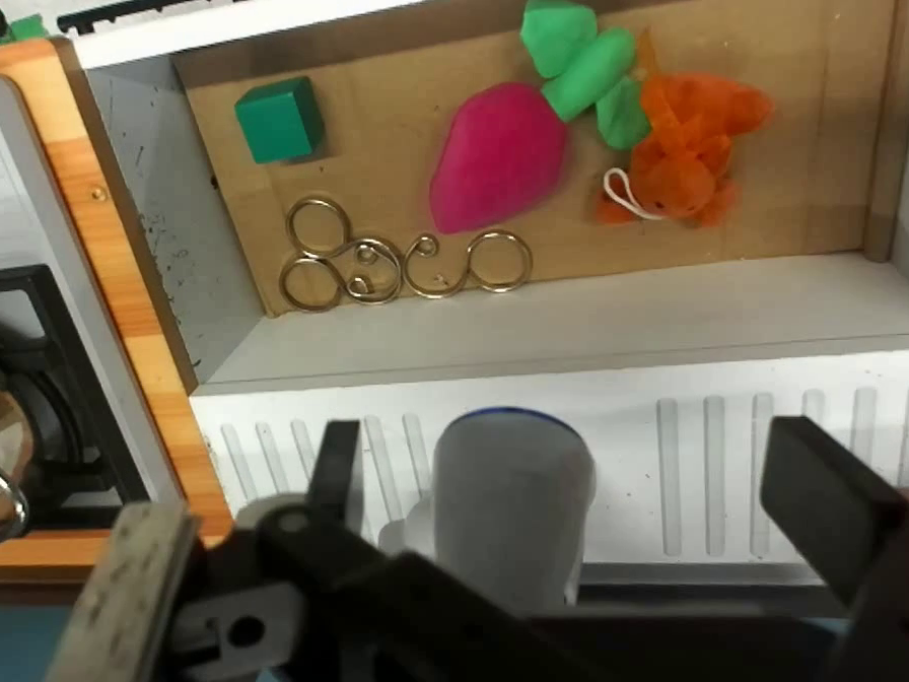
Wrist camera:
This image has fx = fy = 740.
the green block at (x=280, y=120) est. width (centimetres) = 4.0
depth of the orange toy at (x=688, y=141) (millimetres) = 320
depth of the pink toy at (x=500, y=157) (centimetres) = 33.6
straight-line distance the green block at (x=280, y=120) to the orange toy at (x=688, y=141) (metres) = 0.188
